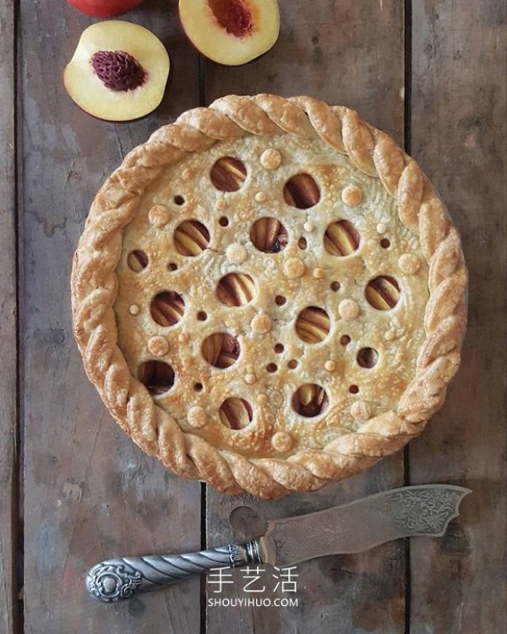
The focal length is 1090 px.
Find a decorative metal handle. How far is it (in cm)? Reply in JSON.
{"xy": [162, 570], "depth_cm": 73.7}
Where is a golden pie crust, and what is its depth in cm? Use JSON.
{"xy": [268, 294], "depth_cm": 69.3}
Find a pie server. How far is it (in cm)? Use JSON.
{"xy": [292, 538], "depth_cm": 73.5}
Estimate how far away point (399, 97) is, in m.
0.75
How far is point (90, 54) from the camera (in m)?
0.73
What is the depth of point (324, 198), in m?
0.69
